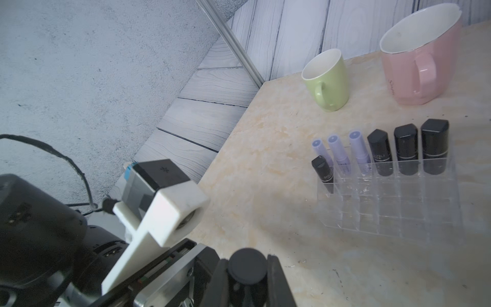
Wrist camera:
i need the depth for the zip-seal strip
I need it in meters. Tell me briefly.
The camera can't see the zip-seal strip from here.
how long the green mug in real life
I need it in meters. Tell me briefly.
The maximum extent of the green mug is roughly 0.121 meters.
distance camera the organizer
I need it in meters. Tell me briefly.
The camera is separated from the organizer by 0.244 meters.
